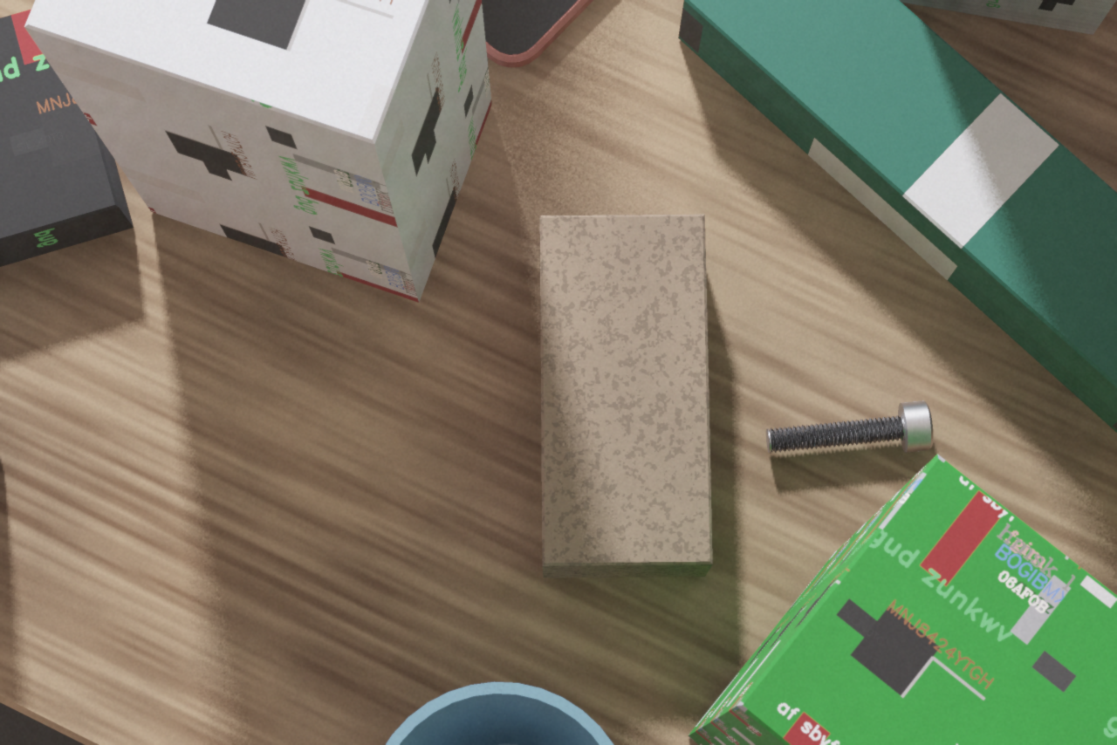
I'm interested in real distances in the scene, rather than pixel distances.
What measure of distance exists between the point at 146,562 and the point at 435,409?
0.099 metres

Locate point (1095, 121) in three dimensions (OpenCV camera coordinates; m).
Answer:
(0.169, -0.079, 0.706)

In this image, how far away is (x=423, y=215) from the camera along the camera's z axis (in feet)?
2.109

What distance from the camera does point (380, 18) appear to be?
1.755 ft

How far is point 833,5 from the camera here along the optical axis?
67.6cm

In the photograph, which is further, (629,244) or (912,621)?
(629,244)

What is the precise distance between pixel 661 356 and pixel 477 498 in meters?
0.075

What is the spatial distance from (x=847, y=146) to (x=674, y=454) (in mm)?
107

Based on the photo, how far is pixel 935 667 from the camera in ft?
1.573

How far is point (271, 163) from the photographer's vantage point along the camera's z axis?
58.3cm

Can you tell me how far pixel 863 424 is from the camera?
26.64 inches

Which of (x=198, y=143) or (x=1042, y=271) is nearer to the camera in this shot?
(x=198, y=143)

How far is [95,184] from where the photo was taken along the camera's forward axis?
675 millimetres

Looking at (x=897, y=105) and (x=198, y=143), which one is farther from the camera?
(x=897, y=105)

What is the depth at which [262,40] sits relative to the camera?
53.4 cm

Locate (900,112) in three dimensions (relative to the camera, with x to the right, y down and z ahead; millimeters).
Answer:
(102, -78, 669)

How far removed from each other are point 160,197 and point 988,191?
0.813ft
